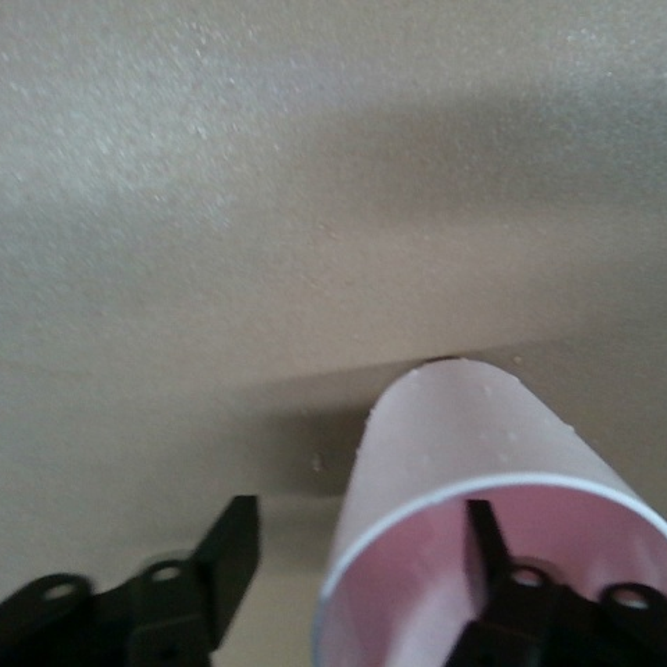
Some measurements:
For the arm to point straight at the pink cup, its up/down shift in the gripper's own frame is 0.047 m up.
Taken left-right from the claw, the pink cup is located 0.023 m right.
